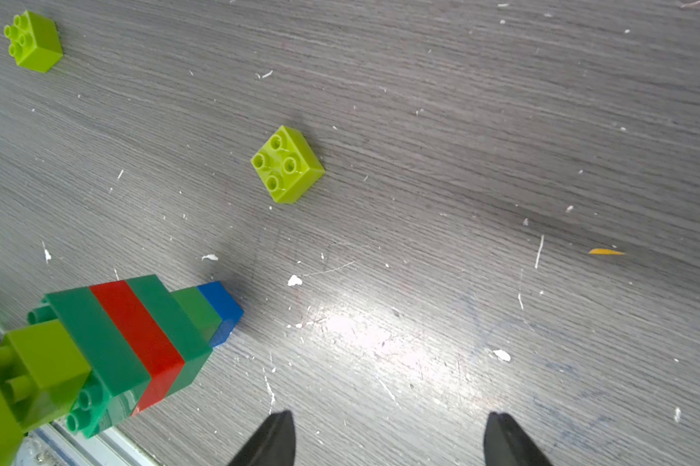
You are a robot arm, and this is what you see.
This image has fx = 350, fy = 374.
> Would you be wrong to say the matte grey wood grain is in neither the centre nor the left of the picture?
no
> Which side edge, left or right, could the green brick located at (150, 290) reach only after the longer sideways trip?
right
> Two claims: the matte grey wood grain is to the left of the red block located at (150, 343), or the matte grey wood grain is to the right of the red block located at (150, 343), from the camera's view. Which direction appears in the false claim: left or right?
left
> If the small lime brick located at (288, 167) stays put and the green brick located at (150, 290) is nudged so they separate, which way is the green brick located at (150, 290) nudged, right or left, as the camera sees it?
left
> If the photo is rotated 180 degrees, on which side of the red block located at (150, 343) does the small lime brick located at (288, 167) appear, right or left?
left
